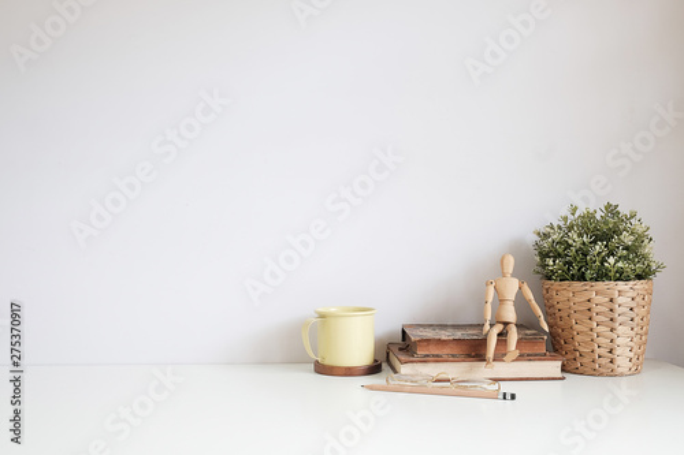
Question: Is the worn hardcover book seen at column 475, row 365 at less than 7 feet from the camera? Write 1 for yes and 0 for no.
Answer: 1

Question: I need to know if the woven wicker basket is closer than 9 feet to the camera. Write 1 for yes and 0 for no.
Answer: 1

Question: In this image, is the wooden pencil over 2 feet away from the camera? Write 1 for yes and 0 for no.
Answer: 1

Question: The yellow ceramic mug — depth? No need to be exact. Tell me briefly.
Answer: Roughly 5 feet.

